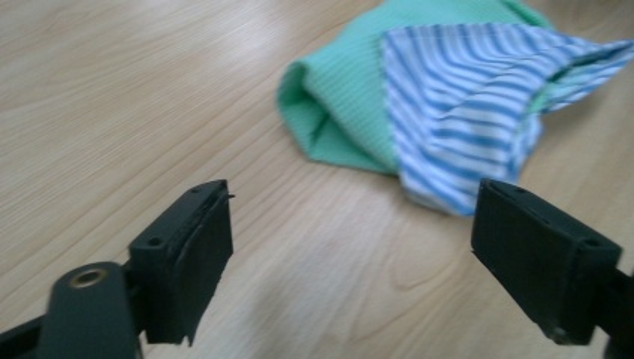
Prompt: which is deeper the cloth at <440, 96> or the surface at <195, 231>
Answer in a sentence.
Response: Between the cloth at <440, 96> and the surface at <195, 231>, the greater distance from the camera belongs to the cloth at <440, 96>.

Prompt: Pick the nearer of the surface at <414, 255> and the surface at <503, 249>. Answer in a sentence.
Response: Of the surface at <503, 249> and the surface at <414, 255>, the one nearer the lens is the surface at <503, 249>.

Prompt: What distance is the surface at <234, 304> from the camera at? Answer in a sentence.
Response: Looking through the camera, the surface at <234, 304> is about 135 millimetres away.

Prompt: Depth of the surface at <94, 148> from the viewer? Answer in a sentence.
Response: The surface at <94, 148> appears at a camera distance of 176 millimetres.

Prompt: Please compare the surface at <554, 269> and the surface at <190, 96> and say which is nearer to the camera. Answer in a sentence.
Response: Looking at the surface at <554, 269> and the surface at <190, 96>, what sits nearer the lens is the surface at <554, 269>.

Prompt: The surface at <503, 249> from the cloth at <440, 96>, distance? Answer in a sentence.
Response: The distance separating the surface at <503, 249> and the cloth at <440, 96> is roughly 105 millimetres.

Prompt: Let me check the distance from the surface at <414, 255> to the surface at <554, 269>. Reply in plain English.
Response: Straight-line distance, the surface at <414, 255> to the surface at <554, 269>: 77 millimetres.

